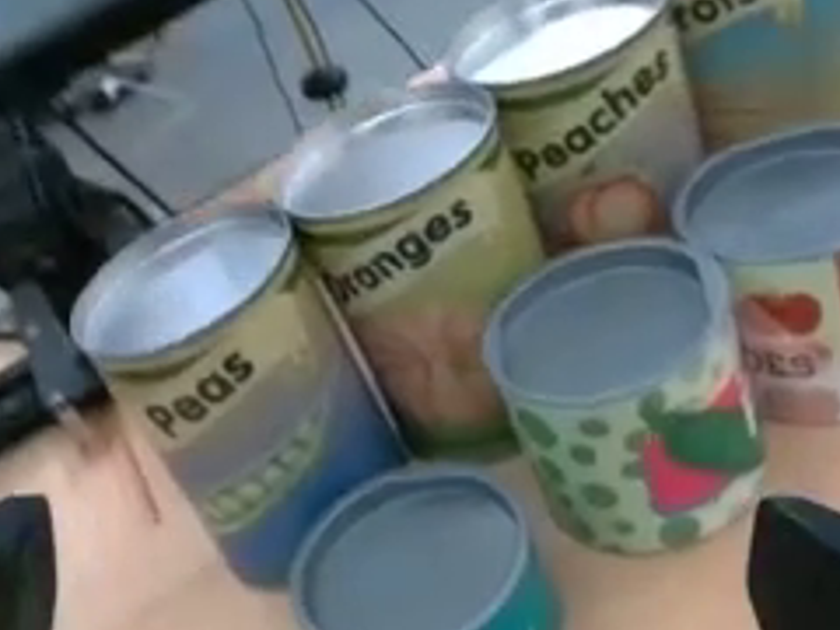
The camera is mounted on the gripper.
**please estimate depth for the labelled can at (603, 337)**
29.1 centimetres.

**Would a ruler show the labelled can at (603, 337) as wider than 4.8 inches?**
no

